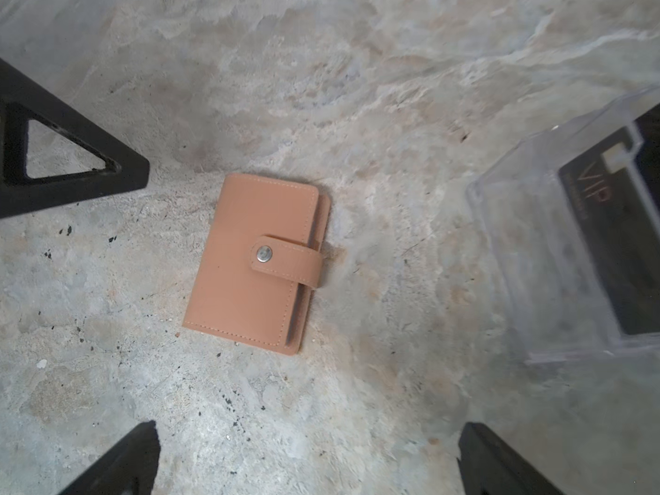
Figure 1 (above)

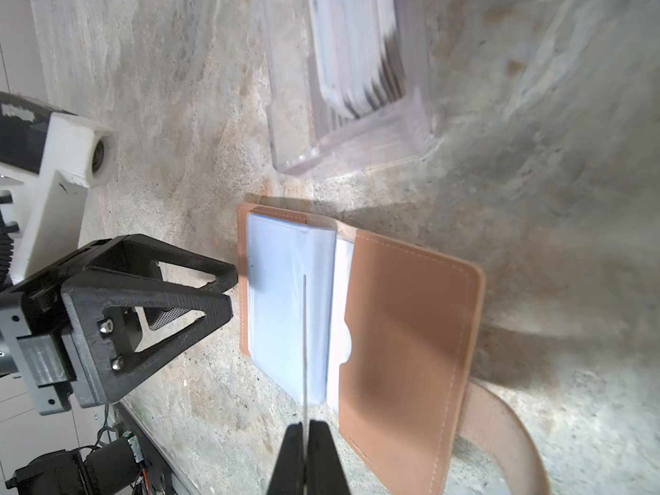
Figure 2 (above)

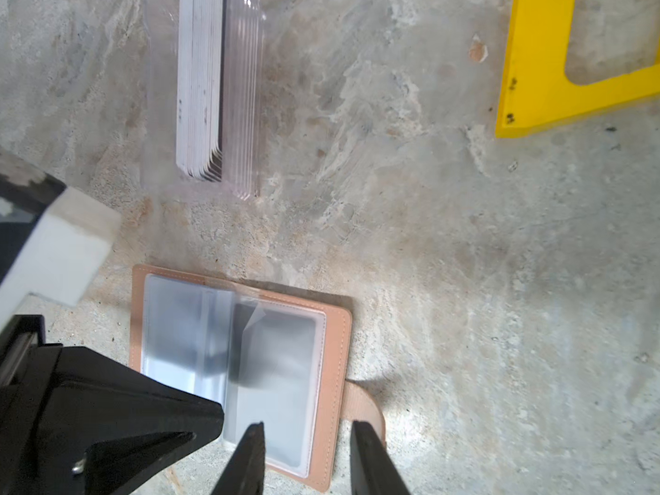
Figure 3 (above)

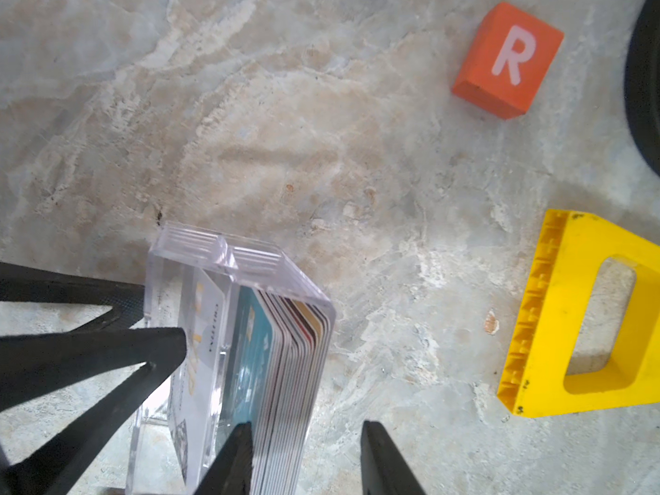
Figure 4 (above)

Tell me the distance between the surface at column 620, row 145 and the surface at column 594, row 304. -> 7.3 cm
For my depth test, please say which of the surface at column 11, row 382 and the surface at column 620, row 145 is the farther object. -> the surface at column 620, row 145
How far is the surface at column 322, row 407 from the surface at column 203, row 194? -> 12.4 cm
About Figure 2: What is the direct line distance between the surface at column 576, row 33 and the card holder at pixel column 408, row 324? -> 9.9 cm
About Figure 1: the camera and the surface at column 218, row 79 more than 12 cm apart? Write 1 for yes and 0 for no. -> 1
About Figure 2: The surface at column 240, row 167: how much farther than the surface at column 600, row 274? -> 10.7 cm
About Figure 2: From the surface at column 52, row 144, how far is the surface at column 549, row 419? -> 25.3 cm
